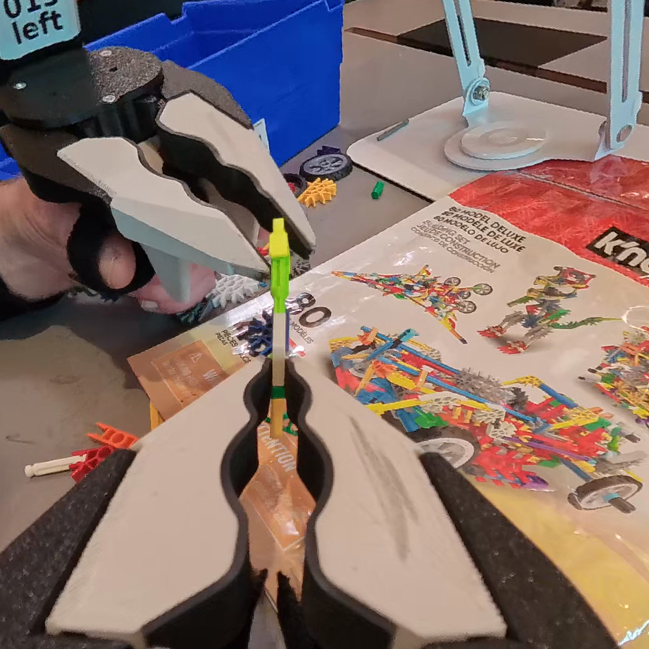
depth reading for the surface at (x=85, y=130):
20.5 centimetres
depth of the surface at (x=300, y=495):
17.9 centimetres
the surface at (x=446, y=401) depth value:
22.4 centimetres
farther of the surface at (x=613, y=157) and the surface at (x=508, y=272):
the surface at (x=613, y=157)
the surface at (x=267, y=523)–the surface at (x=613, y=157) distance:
35.0 centimetres
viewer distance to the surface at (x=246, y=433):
9.6 centimetres
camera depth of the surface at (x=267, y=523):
17.2 centimetres
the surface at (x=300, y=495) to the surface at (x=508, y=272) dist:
18.8 centimetres
